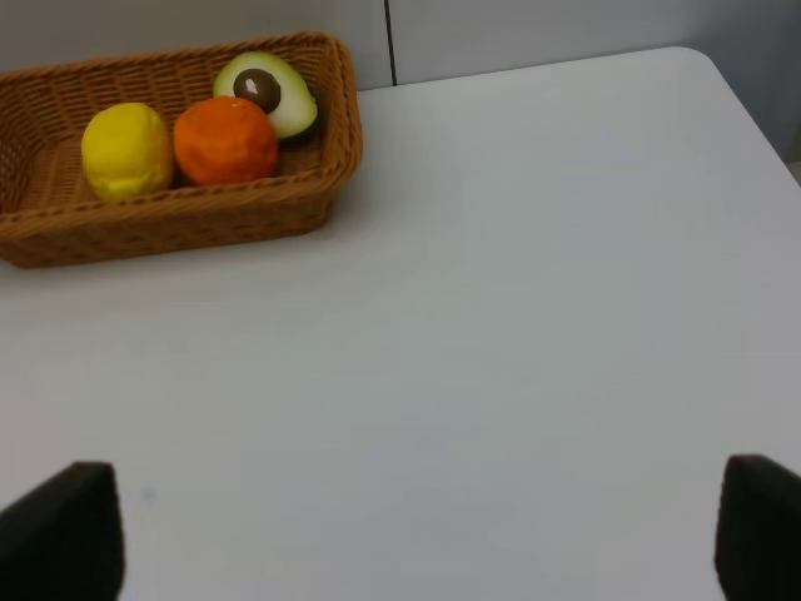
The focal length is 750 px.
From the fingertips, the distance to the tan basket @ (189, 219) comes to 423 mm.
